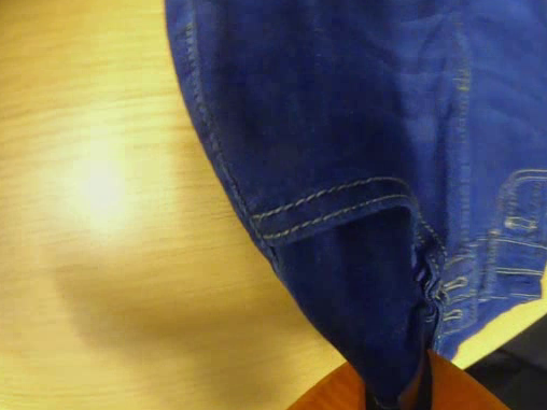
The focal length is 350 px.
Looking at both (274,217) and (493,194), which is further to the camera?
(493,194)

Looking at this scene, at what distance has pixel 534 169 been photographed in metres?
0.205

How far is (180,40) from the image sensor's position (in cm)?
12.2

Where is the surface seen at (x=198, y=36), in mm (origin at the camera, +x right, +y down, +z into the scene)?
(-35, -73, 120)

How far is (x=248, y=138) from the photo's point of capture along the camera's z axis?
128 millimetres

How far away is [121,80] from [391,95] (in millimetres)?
119

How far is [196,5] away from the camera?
117 millimetres

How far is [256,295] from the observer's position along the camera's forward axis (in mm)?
154

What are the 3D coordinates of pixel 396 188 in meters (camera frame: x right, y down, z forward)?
(0.053, -0.008, 0.142)

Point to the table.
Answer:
(60, 170)

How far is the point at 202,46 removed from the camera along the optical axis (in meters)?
0.121

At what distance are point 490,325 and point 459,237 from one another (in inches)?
4.53

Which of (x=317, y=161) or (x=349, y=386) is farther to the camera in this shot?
(x=317, y=161)

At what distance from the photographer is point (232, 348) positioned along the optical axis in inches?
6.24

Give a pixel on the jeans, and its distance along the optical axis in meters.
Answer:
(361, 53), 0.134 meters

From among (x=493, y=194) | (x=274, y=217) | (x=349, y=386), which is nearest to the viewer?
(x=349, y=386)

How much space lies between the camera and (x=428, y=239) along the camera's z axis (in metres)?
0.168

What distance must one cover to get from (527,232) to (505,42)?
0.168 m

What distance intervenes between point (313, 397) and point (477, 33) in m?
0.229
